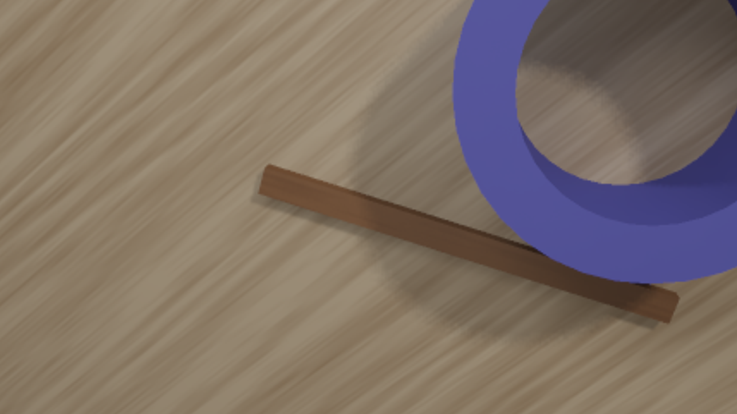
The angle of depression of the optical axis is 72°.
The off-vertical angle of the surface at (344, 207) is 90°.
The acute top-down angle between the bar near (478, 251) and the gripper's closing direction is 17°.
